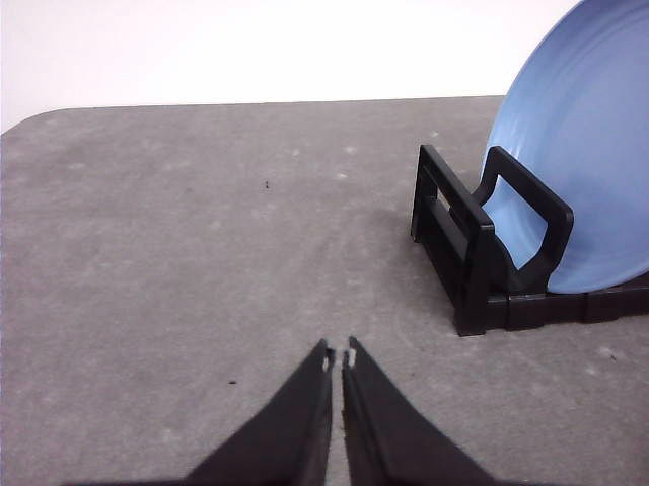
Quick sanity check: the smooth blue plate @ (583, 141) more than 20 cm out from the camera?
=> Yes
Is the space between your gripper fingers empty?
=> Yes, there is nothing held between my gripper fingers.
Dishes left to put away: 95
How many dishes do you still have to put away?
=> I still have 95 dishes to put away.
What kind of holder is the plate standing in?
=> Rack
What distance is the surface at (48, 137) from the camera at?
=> ~58.8 cm
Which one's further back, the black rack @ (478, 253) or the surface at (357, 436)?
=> The black rack @ (478, 253)
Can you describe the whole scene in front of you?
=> I see a mostly bare, greyish tabletop with a few small dark specks and a pale background behind it. On the right, a light blue plate stands in a black rack, partly cut off by the edge of the view. The dark tips of my gripper show at the bottom.
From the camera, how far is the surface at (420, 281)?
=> ~32.9 cm
